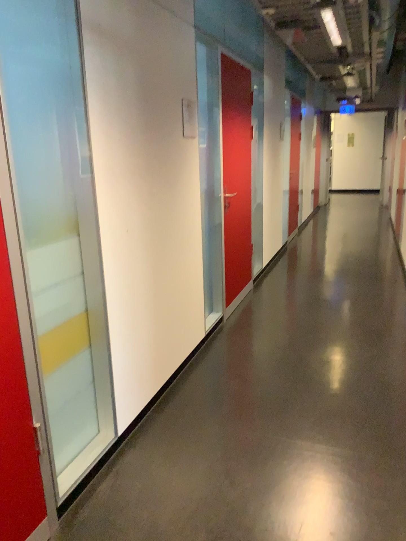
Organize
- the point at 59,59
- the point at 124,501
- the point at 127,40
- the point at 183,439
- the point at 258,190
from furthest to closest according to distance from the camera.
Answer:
the point at 258,190
the point at 183,439
the point at 127,40
the point at 124,501
the point at 59,59

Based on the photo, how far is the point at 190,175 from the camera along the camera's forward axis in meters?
2.96

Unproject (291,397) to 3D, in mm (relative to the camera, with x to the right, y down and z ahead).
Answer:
(528, 782, 2648)

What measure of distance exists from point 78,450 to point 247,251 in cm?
278

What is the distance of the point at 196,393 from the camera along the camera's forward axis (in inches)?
108

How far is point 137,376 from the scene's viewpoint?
234 cm

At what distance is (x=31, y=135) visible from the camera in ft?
5.46

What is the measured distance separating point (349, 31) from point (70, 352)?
131 inches

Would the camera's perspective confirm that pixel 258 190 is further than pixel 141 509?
Yes

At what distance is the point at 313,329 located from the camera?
3.61 meters

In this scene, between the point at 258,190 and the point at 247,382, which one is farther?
the point at 258,190

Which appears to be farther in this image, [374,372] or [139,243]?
[374,372]

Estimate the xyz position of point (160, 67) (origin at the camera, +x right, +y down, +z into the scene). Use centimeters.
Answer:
(-22, -106, 242)

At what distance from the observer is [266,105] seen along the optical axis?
464 cm

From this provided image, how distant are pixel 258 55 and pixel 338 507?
3868 mm

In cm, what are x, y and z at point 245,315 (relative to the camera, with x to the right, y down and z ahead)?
(39, 45, 402)

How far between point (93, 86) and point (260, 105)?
2.90 metres

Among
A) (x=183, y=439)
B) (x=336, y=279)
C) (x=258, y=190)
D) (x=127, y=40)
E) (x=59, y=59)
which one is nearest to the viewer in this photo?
(x=59, y=59)

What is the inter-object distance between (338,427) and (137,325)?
1176mm

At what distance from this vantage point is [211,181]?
348 cm

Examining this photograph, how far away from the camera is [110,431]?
216 cm

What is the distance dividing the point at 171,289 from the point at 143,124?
0.99 m

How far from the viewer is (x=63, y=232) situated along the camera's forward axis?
74.3 inches
